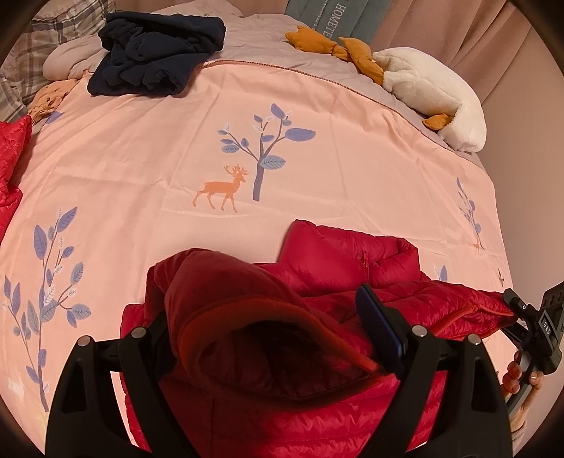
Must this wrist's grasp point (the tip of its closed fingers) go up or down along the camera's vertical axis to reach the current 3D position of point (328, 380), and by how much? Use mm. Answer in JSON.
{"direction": "down", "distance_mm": 39}

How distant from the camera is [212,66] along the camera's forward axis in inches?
13.16

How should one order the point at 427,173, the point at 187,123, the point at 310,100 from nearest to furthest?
the point at 187,123
the point at 310,100
the point at 427,173

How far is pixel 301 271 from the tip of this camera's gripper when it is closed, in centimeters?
8.1

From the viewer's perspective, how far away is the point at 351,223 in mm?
293

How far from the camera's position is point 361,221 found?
301 millimetres

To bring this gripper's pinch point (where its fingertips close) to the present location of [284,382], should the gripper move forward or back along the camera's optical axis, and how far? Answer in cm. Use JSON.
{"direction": "back", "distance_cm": 4.4}

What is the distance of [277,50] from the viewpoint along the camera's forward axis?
0.436 m

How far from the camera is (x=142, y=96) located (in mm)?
308

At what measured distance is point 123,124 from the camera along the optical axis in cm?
26.7

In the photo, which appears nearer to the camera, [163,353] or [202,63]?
[163,353]

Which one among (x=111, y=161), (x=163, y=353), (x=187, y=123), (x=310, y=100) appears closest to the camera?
(x=163, y=353)

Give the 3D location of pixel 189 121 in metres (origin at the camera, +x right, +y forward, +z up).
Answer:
(-0.148, 0.306, 0.177)

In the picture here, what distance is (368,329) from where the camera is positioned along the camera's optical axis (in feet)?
0.312

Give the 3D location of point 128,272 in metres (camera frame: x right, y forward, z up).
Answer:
(-0.160, 0.186, -0.046)

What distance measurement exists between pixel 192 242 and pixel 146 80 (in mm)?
323

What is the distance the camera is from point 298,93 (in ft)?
1.242

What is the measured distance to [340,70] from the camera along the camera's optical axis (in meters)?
0.446

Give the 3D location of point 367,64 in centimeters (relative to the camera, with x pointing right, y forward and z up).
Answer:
(26.4, 47.2, 49.3)

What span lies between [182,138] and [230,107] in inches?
4.68

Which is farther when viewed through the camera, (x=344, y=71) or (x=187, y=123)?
(x=344, y=71)

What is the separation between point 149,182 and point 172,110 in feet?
0.555

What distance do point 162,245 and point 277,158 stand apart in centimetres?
20.1

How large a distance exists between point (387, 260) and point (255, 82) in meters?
0.395

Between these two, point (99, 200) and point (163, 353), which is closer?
point (163, 353)

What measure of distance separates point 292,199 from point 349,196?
9.5 centimetres

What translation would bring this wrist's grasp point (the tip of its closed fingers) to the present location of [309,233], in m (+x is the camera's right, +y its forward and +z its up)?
(0.032, 0.094, 0.030)
